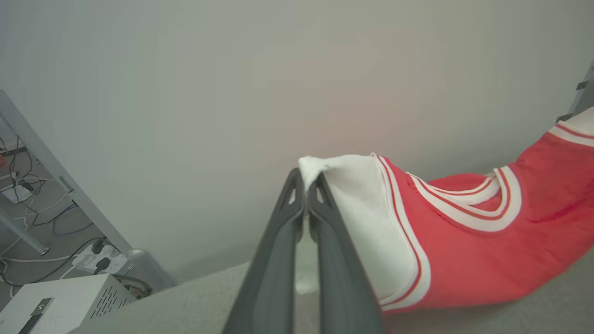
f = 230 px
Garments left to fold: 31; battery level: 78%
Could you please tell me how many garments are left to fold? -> There are 31 garments left to fold.
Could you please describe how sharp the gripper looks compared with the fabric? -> The gripper's fingers look blurry, especially toward the bottom of the photo, while the fabric is clearer.
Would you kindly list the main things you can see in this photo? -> I can see a red and white garment, a dark gripper, a pale surface, a white box-shaped device and some cables.
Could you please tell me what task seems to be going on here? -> Handling or folding a garment
Please tell me the depth of the spot located at (231, 70) as seen from the camera. Reply in plain English. -> By my estimate, the spot located at (231, 70) is 34 centimetres from the camera.
